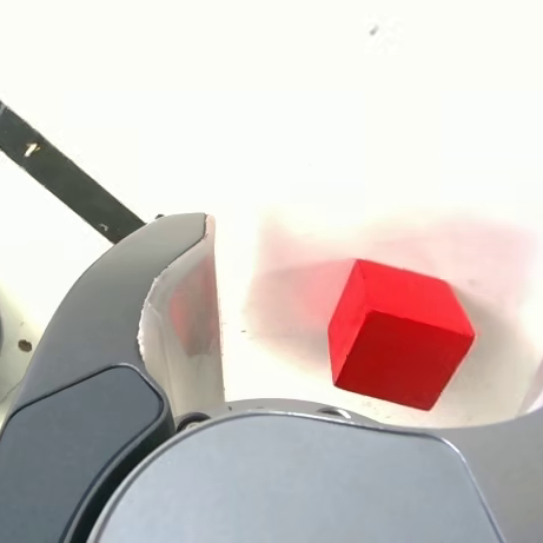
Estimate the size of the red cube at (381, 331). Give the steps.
Actual size ≈ 5.5 cm
Edges: (332, 318), (465, 353)
Apparent size = √((465 − 332)² + (353 − 318)²) = 138 px
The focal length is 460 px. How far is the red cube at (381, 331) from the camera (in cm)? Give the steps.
Depth = focal length × actual size ÷ apparent size = 460 × 5.5 ÷ 138 = 18.3 cm
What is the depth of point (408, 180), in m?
0.181
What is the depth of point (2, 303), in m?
0.245
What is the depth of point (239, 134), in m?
0.184
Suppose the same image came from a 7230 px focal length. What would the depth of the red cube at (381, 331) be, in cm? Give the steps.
Depth = focal length × actual size ÷ apparent size = 7230 × 5.5 ÷ 138 = 288.2 cm
